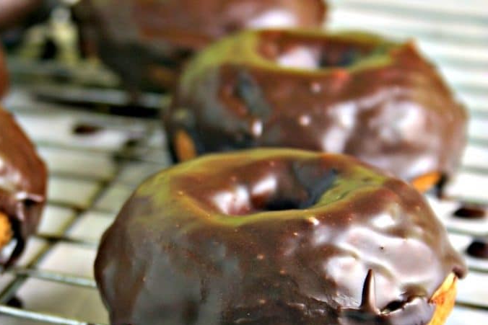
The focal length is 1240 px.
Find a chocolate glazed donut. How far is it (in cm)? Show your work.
Pixel: (278, 267)
Opposite edges: (97, 261), (464, 273)
Span in the image = √((464 - 97)² + (273 - 261)²) = 367 px
Physical span ≈ 8.0 cm
Distance from the camera = focal length × physical span / span in the image = 1240 × 8.0 / 367 = 27.0 cm
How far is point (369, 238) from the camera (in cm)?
26.8
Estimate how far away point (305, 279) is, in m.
0.262
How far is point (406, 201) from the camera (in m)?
0.283
